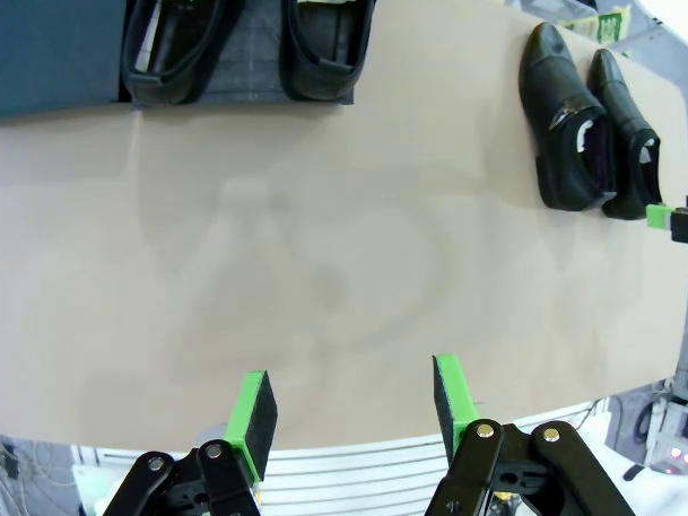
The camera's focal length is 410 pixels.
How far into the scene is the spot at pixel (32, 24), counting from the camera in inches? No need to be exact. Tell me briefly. The spot at pixel (32, 24) sits about 11 in away.
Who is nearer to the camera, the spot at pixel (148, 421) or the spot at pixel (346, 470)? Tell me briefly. It looks like the spot at pixel (148, 421) is nearer.
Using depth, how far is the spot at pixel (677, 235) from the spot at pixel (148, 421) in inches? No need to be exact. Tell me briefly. Estimated: 23 in.
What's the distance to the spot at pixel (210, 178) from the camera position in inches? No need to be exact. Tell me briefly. 16 in or so.
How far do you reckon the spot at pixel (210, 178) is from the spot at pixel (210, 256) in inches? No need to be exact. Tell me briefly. I'd say 3 in.
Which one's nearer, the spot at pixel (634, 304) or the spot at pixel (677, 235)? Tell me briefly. I'd say the spot at pixel (677, 235).
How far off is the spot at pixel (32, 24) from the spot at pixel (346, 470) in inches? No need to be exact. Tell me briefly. Roughly 29 in in a straight line.
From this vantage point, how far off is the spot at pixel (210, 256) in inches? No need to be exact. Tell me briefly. The depth is 16 in.
